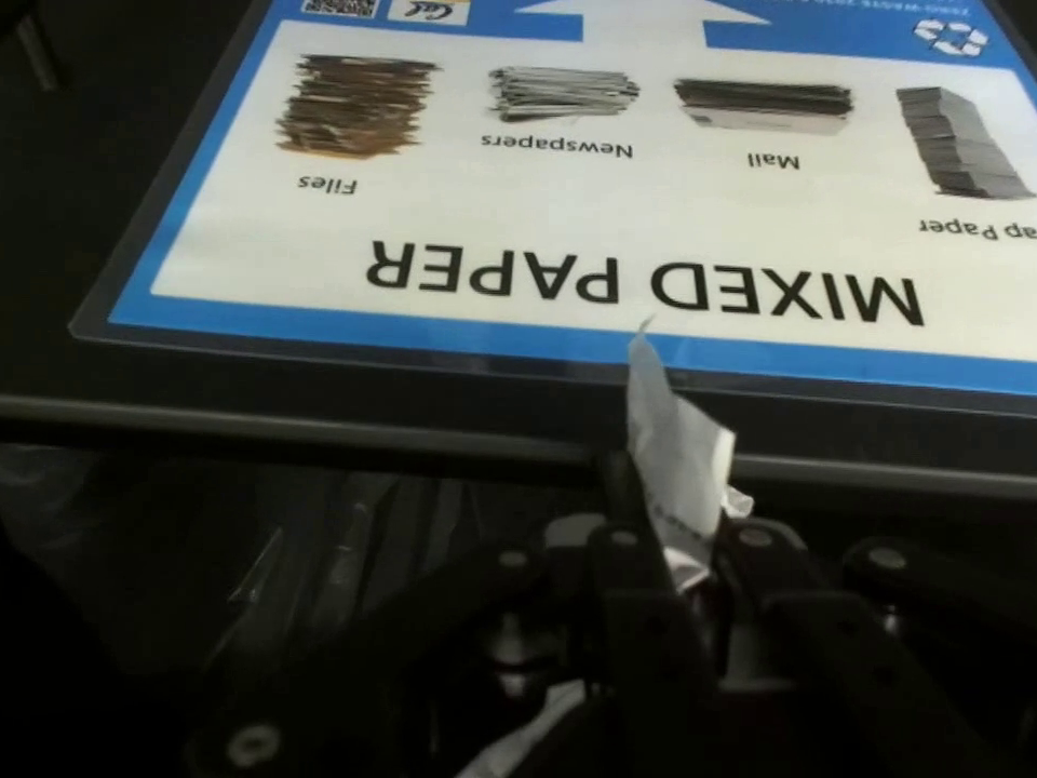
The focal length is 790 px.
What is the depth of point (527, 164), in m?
0.24
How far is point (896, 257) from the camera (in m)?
0.22
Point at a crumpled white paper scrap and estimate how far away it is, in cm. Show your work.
Location: (684, 454)
Edges: (635, 468), (734, 437)
Size in the image = sqrt((734 - 635)**2 + (468 - 437)**2) = 104 px
Actual size ~ 2.1 cm
Distance = focal length * actual size / size in the image = 790 * 2.1 / 104 = 16.0 cm
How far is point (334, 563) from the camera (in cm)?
52.7
